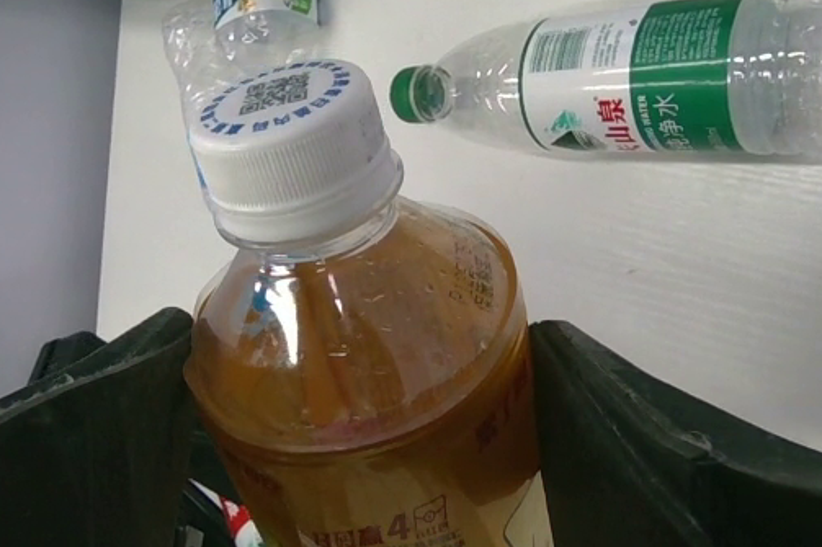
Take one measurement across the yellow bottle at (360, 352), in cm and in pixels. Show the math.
Physical size ≈ 5.8 cm
Endpoints: (186, 374), (525, 332)
Apparent size = sqrt((525 - 186)^2 + (374 - 332)^2) = 342 px
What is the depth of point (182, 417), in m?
0.120
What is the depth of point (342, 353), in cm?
10.5
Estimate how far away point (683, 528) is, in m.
0.069
